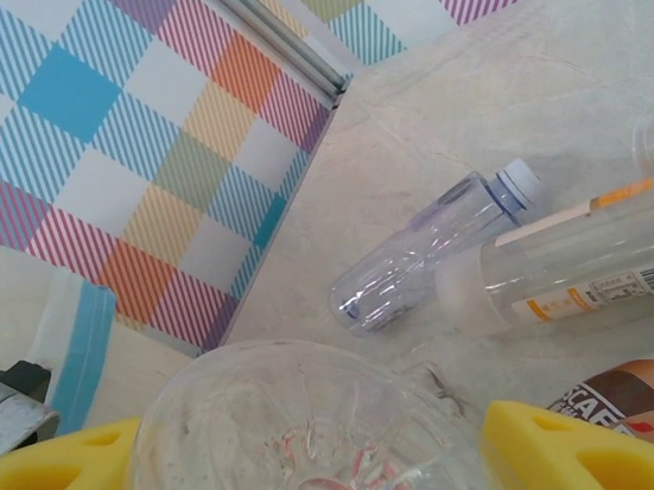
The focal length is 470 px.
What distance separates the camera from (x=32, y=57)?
1.766 ft

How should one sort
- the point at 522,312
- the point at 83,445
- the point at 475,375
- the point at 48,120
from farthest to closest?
the point at 48,120 > the point at 475,375 > the point at 522,312 > the point at 83,445

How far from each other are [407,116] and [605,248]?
1.093 feet

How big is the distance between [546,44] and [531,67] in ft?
0.077

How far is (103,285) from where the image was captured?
1.943ft

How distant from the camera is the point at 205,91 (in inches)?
26.10

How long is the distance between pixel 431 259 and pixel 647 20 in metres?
0.238

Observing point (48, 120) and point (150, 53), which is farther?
point (150, 53)

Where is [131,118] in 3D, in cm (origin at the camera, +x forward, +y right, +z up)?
(60.5, -25.7, 16.7)

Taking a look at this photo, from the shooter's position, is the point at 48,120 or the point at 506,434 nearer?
the point at 506,434

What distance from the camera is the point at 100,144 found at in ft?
1.918

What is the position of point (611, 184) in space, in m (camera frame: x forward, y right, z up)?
(0.310, 0.186, 0.039)

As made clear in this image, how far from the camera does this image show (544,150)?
366 mm

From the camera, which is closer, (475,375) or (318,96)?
(475,375)

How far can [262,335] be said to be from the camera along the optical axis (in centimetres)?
53.4

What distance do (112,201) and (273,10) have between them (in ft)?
1.171

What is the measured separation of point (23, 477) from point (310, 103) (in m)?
0.751

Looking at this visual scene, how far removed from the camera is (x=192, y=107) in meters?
0.653

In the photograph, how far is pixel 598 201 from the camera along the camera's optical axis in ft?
0.821

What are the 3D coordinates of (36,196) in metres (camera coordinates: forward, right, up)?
(0.545, -0.348, 0.058)

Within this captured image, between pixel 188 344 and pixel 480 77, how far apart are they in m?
0.506

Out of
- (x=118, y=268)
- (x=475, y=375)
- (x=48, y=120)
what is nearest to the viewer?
(x=475, y=375)

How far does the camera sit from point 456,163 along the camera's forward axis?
43.4 centimetres
